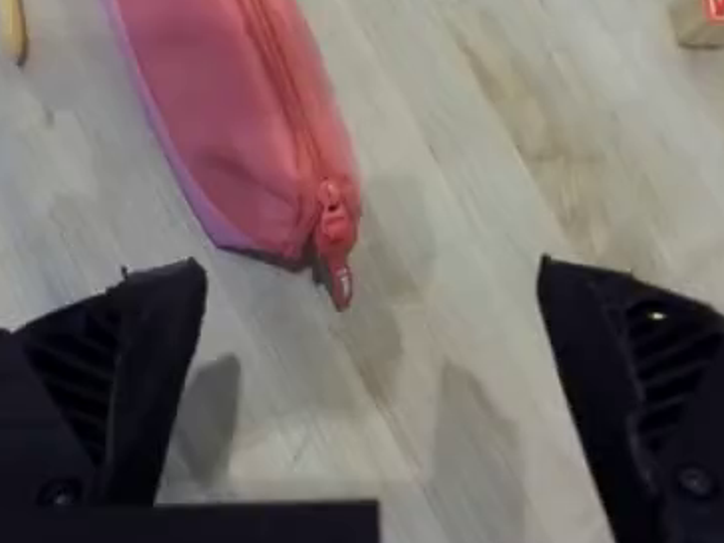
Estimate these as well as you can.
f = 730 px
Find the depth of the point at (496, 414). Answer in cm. The camera is 37.1 cm from the point at (496, 414).
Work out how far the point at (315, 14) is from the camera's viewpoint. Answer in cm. Approximately 38.7 cm.
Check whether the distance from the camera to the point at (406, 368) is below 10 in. no
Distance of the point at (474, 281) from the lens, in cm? I'd say 38.0 cm.
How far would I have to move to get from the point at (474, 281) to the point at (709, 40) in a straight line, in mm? It comes to 209 mm.
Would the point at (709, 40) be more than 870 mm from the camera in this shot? no
